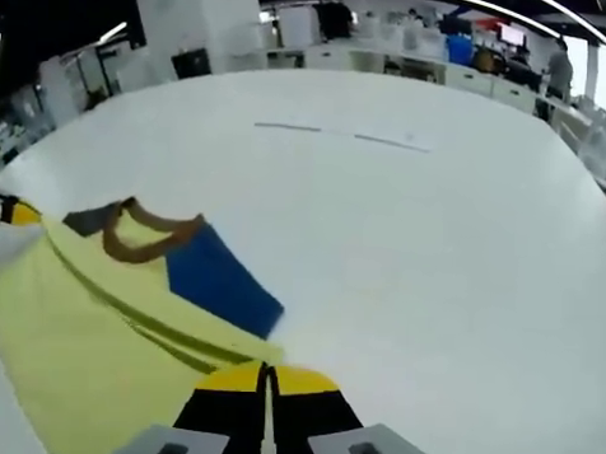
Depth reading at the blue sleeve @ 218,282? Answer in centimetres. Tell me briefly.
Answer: About 18 centimetres.
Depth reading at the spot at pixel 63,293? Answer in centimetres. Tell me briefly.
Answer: About 17 centimetres.
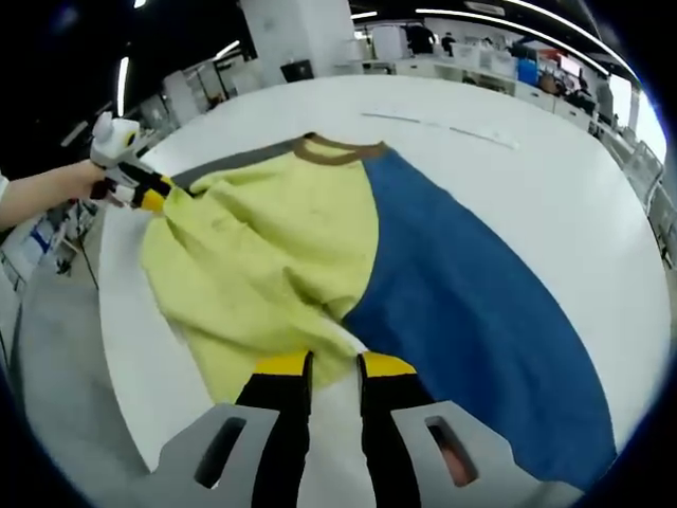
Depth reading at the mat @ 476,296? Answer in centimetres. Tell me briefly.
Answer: About 12 centimetres.
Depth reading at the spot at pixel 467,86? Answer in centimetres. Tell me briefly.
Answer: About 53 centimetres.
